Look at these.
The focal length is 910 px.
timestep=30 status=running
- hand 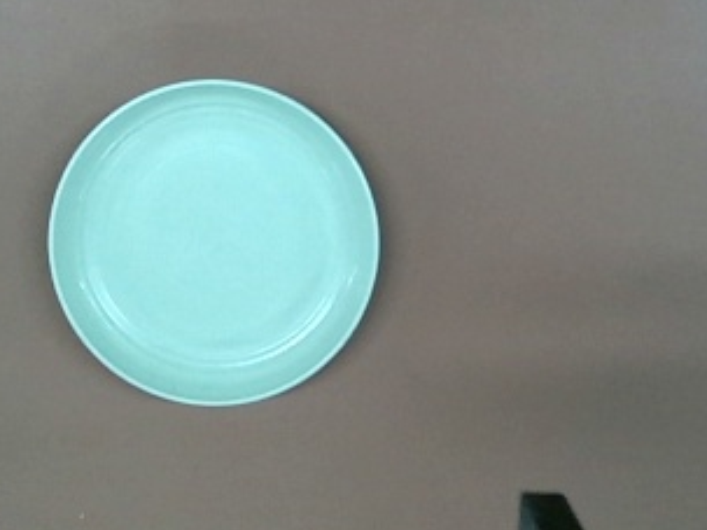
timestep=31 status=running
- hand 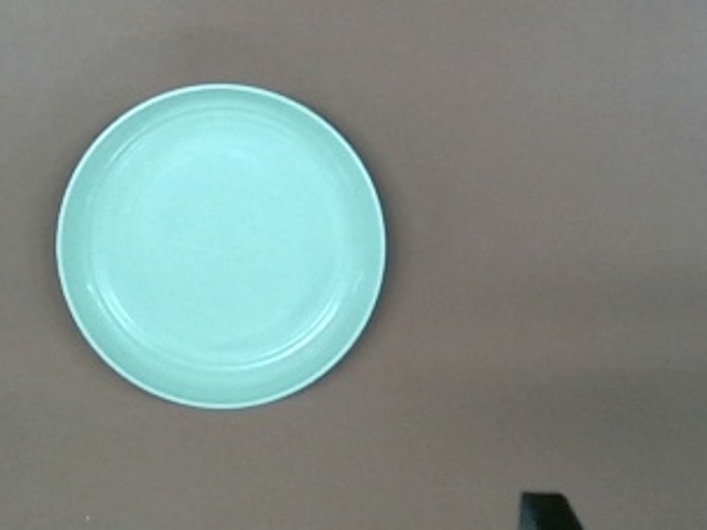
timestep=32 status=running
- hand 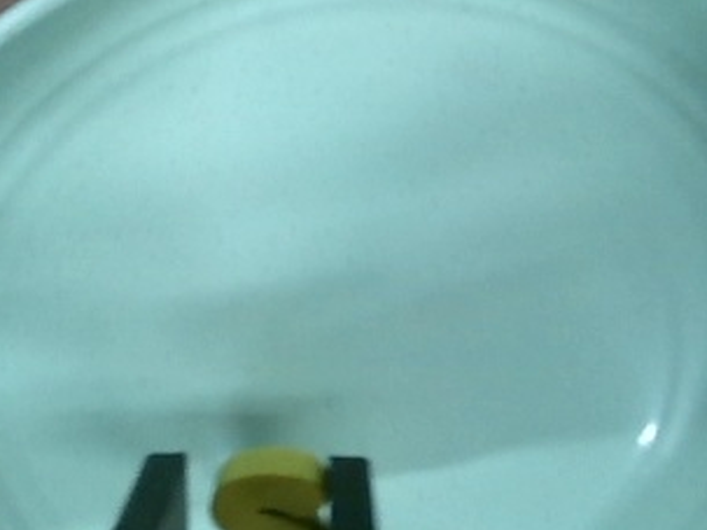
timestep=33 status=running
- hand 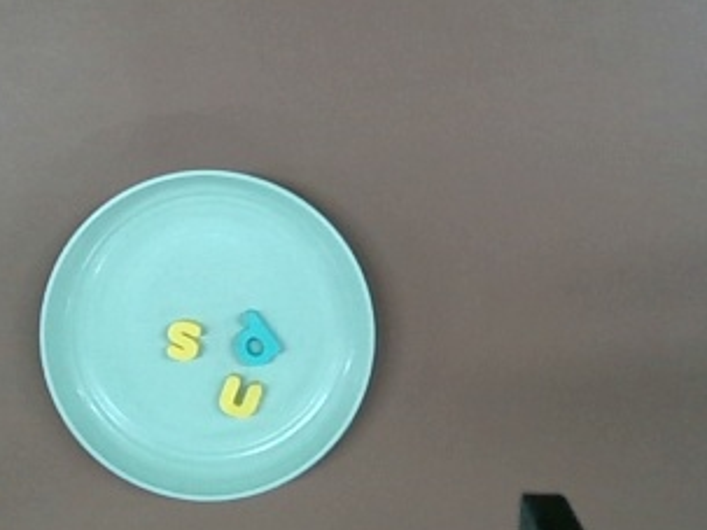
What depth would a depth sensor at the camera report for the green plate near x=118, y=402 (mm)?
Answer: Somewhere near 561 millimetres.
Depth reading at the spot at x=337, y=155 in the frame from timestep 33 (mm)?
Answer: Depth: 551 millimetres.
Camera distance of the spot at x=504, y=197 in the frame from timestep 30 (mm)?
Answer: 571 millimetres.
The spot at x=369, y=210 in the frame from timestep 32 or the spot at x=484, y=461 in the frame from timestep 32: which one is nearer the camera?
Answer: The closer one is the spot at x=369, y=210 in the frame from timestep 32.
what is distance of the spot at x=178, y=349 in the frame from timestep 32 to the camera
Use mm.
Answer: It's 170 millimetres away.
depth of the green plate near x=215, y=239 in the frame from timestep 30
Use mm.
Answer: That's 562 millimetres.
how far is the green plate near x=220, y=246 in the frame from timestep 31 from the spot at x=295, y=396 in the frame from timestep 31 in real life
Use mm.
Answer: The distance is about 109 millimetres.
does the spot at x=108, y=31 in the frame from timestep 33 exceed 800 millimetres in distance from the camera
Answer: no
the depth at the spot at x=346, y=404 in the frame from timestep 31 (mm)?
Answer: Depth: 595 millimetres.
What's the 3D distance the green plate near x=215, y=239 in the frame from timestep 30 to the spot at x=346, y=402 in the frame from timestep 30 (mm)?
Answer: About 135 millimetres apart.
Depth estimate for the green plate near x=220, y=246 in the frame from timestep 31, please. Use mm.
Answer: About 566 millimetres from the camera.
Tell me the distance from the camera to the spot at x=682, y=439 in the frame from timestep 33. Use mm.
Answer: Close to 585 millimetres.
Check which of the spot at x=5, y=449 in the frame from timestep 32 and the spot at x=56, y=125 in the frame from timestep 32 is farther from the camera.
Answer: The spot at x=5, y=449 in the frame from timestep 32, I'd say.
